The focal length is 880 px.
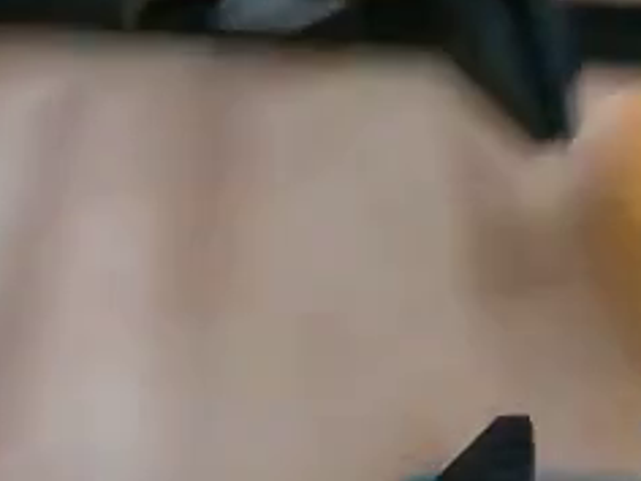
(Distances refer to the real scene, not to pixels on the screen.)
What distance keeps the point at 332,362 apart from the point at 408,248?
0.08 m

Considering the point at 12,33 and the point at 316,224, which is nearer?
the point at 316,224

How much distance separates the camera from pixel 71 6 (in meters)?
0.55

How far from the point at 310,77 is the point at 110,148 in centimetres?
12.3

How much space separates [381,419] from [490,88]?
16.2 centimetres

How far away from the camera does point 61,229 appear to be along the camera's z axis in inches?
17.05

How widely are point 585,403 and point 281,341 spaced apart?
0.438 ft

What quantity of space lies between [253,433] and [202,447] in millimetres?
20

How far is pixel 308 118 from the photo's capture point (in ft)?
1.66

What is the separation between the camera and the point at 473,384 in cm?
37.3

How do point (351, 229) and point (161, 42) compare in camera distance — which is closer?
point (351, 229)

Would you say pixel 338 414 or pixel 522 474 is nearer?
pixel 522 474

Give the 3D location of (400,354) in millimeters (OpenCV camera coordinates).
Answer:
(35, 49, 384)

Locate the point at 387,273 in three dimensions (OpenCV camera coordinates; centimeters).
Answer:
(3.2, 1.5, 42.0)

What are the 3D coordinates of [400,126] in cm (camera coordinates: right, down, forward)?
(4.7, -6.4, 50.6)

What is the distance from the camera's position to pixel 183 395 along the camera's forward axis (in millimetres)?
366

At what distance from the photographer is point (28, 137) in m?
0.48

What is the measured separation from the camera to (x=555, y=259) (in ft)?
1.41

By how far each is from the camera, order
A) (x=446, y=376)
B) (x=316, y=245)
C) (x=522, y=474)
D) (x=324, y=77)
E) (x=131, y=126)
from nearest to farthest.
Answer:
(x=522, y=474)
(x=446, y=376)
(x=316, y=245)
(x=131, y=126)
(x=324, y=77)

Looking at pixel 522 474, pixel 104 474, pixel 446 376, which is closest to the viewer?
pixel 522 474

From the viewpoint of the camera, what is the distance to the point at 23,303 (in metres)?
0.40

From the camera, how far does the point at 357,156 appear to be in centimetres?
48.3
